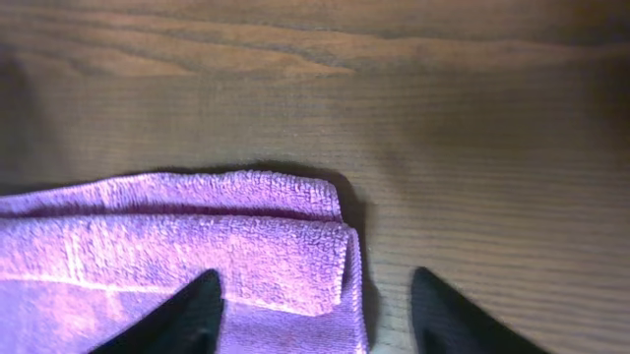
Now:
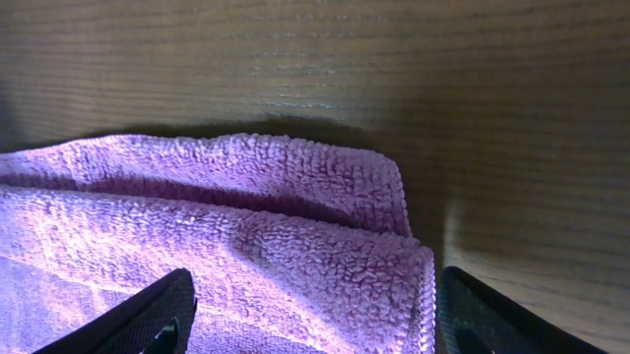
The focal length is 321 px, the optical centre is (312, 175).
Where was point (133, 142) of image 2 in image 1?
[162, 177]
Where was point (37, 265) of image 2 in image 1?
[58, 279]
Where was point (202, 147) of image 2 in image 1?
[216, 179]
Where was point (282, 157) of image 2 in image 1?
[268, 183]
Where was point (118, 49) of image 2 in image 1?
[152, 118]
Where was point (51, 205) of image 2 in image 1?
[92, 223]
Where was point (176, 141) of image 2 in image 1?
[197, 175]
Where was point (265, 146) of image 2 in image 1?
[258, 176]
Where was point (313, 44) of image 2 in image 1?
[285, 119]
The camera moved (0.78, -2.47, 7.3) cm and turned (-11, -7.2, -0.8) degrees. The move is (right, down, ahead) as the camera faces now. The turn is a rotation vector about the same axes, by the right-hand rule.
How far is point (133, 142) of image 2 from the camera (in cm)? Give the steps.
Same point in image 1: (162, 177)
Lens distortion: small
Corrected for the turn = (162, 177) rotated by (11, 7.2, 0.8) degrees = (207, 114)
Disparity in x = 207 - 133 = 74 px
Pixels from centre = 207 - 312 = -105 px
Depth = (focal length · move right - pixels from centre · move ahead) / disparity = (321 · 0.78 - (-105) · 7.3) / 74 = (250.38 - (-766.5)) / 74 = 1016.88 / 74 = 13.7 cm
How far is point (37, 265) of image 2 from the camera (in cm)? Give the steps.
Same point in image 1: (58, 279)
Lens distortion: small
Corrected for the turn = (58, 279) rotated by (11, 7.2, 0.8) degrees = (125, 206)
Disparity in x = 125 - 37 = 88 px
Pixels from centre = 125 - 312 = -187 px
Depth = (focal length · move right - pixels from centre · move ahead) / disparity = (321 · 0.78 - (-187) · 7.3) / 88 = (250.38 - (-1365.1)) / 88 = 1615.48 / 88 = 18.4 cm
